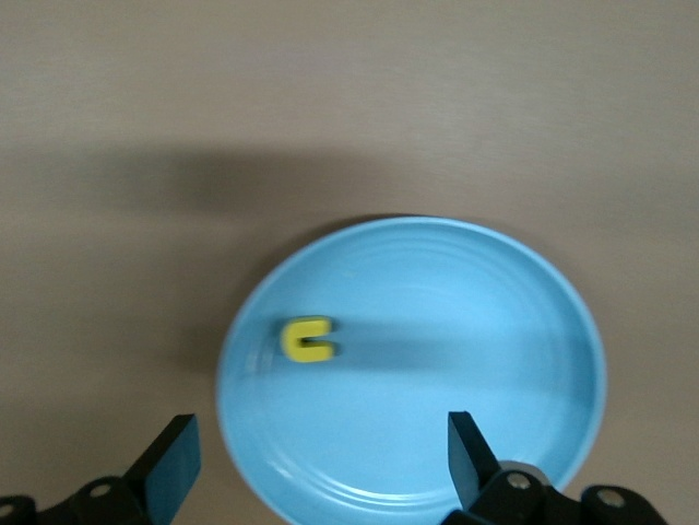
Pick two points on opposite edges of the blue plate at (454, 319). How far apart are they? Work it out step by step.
Actual size ≈ 19.1 cm
Edges: (220, 370), (604, 370)
Size in the image = 604 − 220 = 384 px
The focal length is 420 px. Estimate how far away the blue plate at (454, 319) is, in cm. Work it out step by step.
Depth = focal length × actual size ÷ size in the image = 420 × 19.1 ÷ 384 = 20.9 cm
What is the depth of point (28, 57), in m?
0.195
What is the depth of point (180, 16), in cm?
19.1
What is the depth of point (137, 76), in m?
0.197
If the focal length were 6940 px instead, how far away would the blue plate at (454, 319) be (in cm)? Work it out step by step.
Depth = focal length × actual size ÷ size in the image = 6940 × 19.1 ÷ 384 = 345.2 cm
